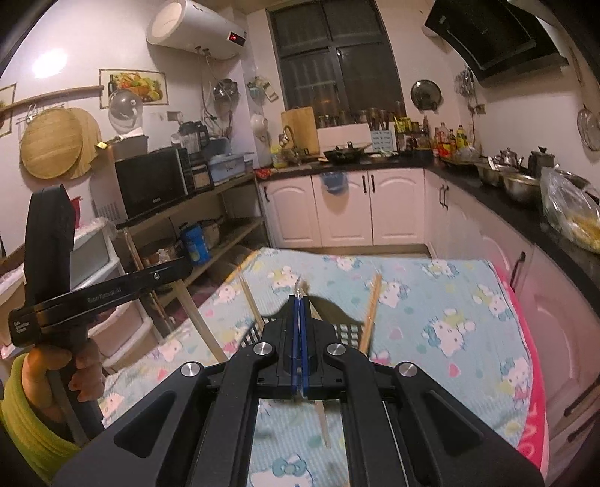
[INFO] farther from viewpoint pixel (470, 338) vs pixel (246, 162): pixel (246, 162)
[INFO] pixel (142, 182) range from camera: 31.6 inches
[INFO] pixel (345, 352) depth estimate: 2.9 inches
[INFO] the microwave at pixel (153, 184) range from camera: 34.2 inches
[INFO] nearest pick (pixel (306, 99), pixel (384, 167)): pixel (384, 167)
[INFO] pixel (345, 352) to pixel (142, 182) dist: 41.4 inches
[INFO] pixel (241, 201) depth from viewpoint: 72.2 inches
